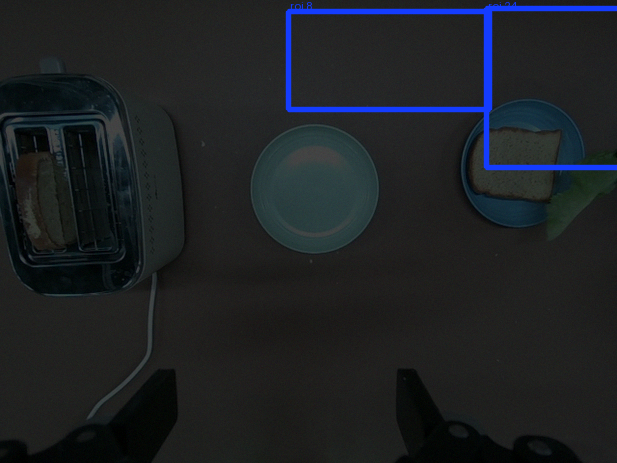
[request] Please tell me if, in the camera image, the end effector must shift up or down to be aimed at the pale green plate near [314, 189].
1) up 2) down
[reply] 1
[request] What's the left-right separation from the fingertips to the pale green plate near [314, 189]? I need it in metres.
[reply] 0.014 m right
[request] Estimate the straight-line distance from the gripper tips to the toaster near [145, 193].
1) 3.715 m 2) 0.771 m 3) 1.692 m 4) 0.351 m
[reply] 4
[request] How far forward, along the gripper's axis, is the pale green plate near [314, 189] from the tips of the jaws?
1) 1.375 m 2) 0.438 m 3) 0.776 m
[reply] 2
